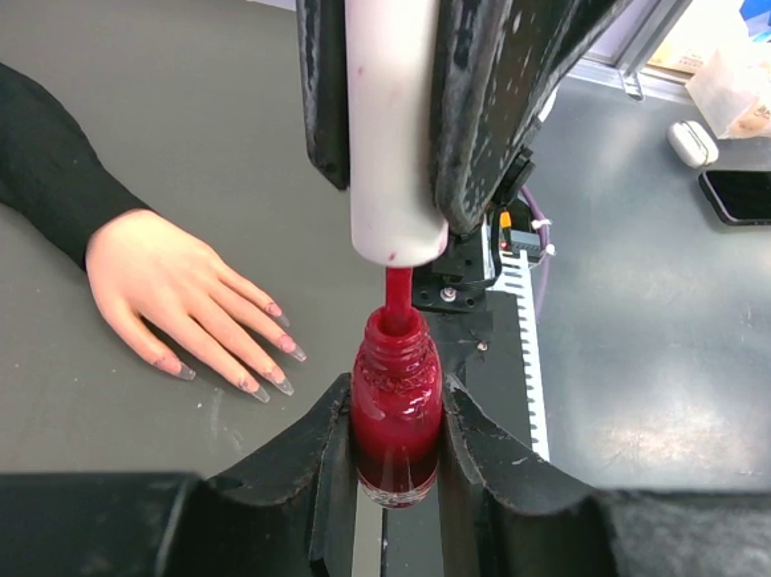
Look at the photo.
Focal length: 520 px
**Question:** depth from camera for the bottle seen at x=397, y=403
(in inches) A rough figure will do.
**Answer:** Somewhere near 4 inches.

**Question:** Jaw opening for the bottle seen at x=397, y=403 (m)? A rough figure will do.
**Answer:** Somewhere near 0.02 metres.

